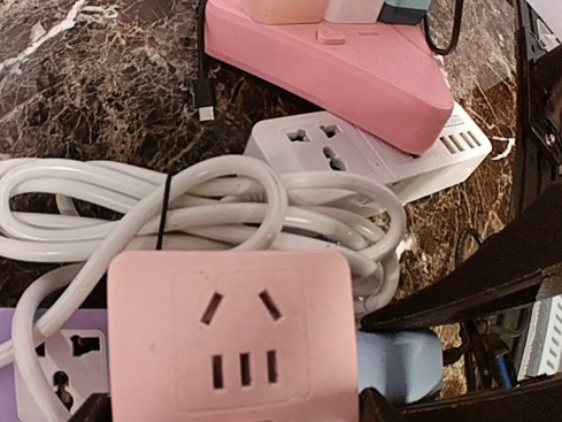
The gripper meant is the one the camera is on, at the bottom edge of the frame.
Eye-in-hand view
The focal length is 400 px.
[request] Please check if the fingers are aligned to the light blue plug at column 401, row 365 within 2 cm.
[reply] no
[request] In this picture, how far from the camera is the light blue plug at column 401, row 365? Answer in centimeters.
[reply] roughly 10.7 cm
